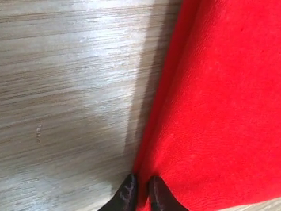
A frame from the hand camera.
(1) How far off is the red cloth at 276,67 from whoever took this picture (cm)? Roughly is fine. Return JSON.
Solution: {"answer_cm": 15}
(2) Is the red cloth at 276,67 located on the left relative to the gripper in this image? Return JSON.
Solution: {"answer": false}
